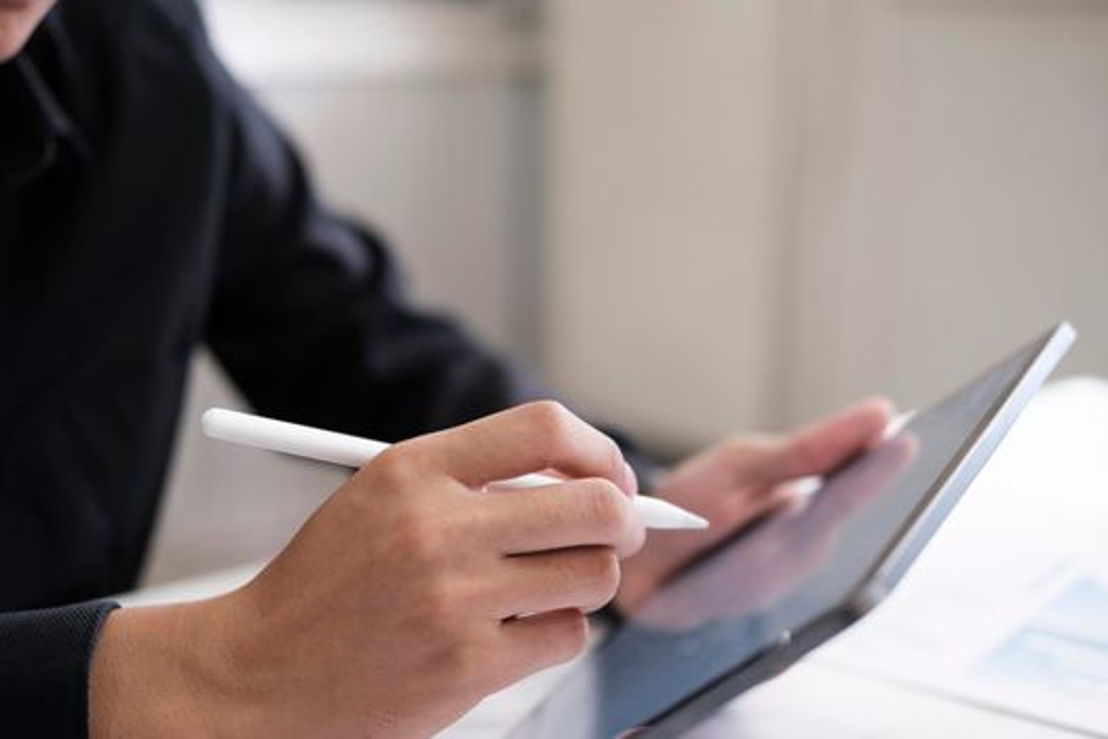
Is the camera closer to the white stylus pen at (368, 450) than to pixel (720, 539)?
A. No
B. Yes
B.
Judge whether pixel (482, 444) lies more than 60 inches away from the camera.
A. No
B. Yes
A.
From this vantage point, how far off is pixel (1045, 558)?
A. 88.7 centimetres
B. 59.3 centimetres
A.
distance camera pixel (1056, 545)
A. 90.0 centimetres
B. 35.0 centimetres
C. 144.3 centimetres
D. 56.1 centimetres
A.
